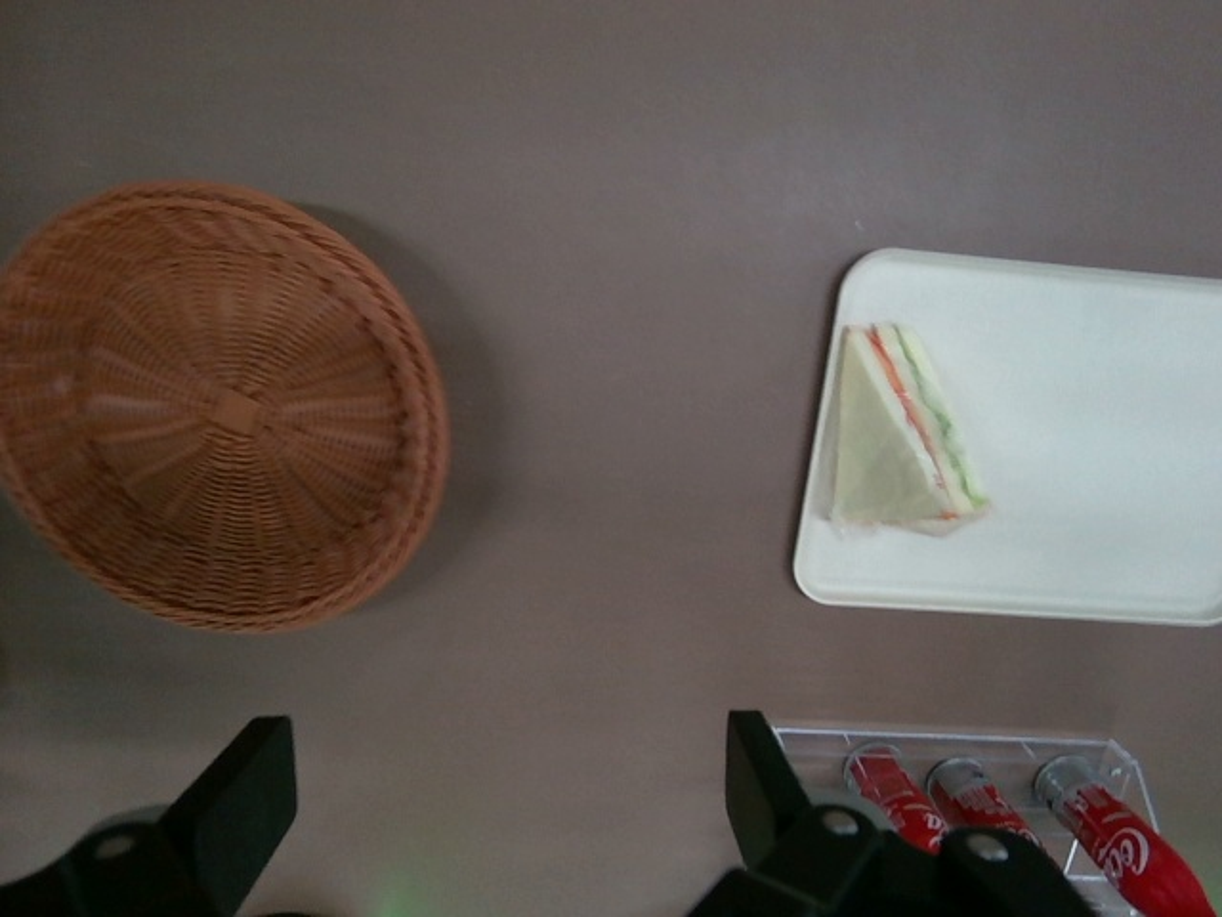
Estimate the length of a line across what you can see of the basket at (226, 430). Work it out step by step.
Real size ≈ 28.8 cm
Opposite edges: (224, 186), (224, 629)
Apparent size = 629 − 186 = 443 px
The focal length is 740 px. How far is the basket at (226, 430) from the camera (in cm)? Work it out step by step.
Depth = focal length × real size / apparent size = 740 × 28.8 / 443 = 48.1 cm
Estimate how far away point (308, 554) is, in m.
0.529
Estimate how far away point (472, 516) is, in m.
0.550
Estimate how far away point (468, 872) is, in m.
0.643
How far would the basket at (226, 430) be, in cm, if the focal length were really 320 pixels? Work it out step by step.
Depth = focal length × real size / apparent size = 320 × 28.8 / 443 = 20.8 cm
